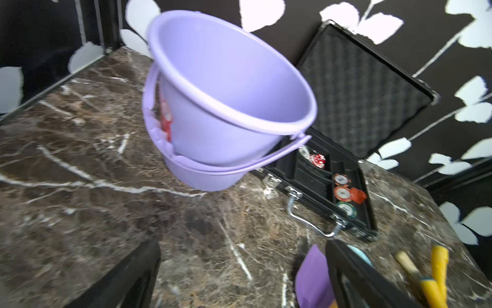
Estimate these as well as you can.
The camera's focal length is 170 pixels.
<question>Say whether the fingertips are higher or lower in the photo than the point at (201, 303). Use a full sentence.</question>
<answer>In the photo, the fingertips appear higher than the point at (201, 303).</answer>
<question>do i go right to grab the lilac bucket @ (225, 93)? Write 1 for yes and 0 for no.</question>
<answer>0</answer>
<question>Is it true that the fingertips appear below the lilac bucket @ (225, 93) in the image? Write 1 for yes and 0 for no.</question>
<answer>1.</answer>
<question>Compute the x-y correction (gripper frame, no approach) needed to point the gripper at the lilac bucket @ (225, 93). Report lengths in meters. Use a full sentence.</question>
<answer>To line the gripper up with the lilac bucket @ (225, 93) in its own frame, it should move 0.029 meters left and 0.030 meters up.</answer>
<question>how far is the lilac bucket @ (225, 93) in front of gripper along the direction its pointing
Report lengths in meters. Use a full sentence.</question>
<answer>The remaining forward travel before the fingers are even with the lilac bucket @ (225, 93) is 0.270 meters.</answer>
